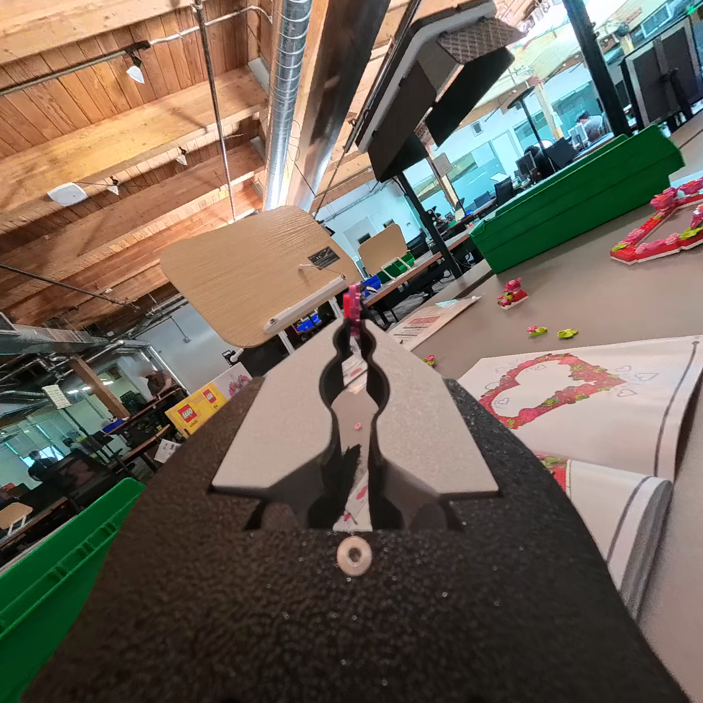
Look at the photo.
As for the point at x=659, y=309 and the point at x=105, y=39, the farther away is the point at x=105, y=39.
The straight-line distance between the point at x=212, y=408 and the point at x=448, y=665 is 45.2 centimetres.
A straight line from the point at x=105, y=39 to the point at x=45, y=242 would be 260.3 centimetres long.
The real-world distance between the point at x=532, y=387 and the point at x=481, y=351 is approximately 12.4 centimetres.
